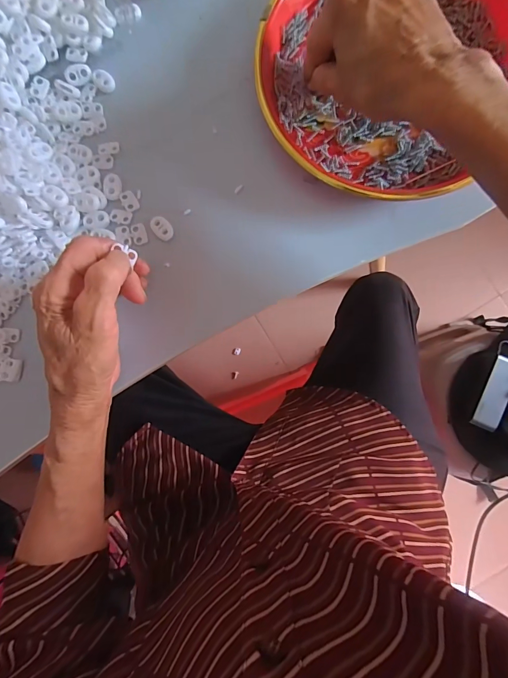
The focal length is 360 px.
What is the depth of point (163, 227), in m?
0.300
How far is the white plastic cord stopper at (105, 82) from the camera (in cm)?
31.2
